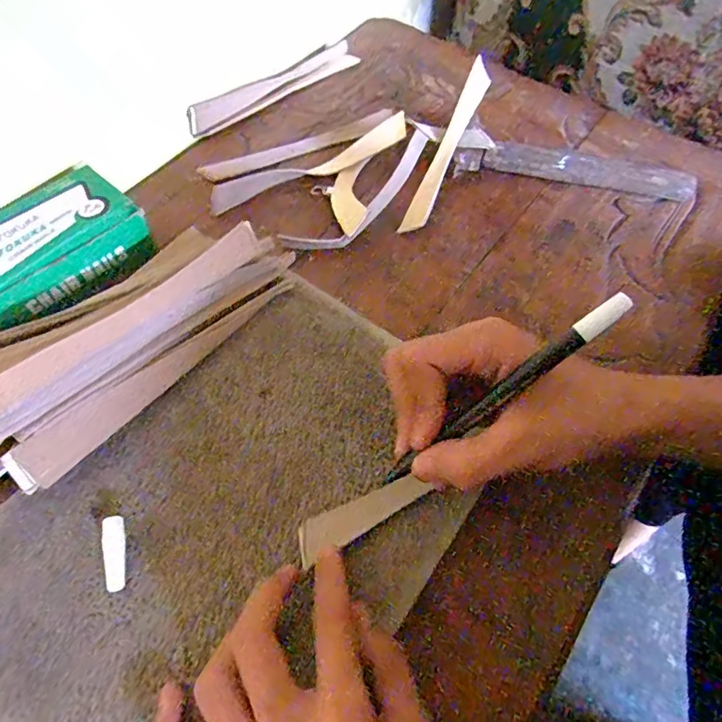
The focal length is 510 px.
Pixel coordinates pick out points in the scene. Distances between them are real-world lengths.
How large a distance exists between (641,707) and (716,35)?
0.716 m

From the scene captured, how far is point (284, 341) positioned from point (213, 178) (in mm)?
189

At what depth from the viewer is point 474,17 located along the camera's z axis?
0.633m

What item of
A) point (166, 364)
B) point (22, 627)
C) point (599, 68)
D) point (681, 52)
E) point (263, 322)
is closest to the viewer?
point (22, 627)

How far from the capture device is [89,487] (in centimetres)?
29.0

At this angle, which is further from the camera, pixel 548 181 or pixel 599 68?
pixel 599 68

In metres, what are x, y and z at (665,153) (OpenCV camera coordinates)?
(0.294, -0.201, 0.490)

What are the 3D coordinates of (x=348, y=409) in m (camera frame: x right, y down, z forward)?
(-0.008, 0.031, 0.322)

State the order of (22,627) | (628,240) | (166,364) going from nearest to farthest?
1. (22,627)
2. (166,364)
3. (628,240)

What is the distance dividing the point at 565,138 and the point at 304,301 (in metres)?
0.326

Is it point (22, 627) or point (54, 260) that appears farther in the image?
point (54, 260)

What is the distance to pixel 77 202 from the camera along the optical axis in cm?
34.9

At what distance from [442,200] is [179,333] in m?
0.246

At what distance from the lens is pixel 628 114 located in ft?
1.723

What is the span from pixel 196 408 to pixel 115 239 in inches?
5.58

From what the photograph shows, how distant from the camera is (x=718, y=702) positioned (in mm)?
386

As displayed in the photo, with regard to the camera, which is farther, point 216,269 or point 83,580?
point 216,269

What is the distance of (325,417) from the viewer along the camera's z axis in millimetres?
320

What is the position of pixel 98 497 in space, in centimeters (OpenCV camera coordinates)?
(-14.9, 7.8, 28.8)

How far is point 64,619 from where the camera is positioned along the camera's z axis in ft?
0.849

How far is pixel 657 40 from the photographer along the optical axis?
483mm

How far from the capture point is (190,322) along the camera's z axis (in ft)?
1.072

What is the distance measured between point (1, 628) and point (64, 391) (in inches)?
4.82
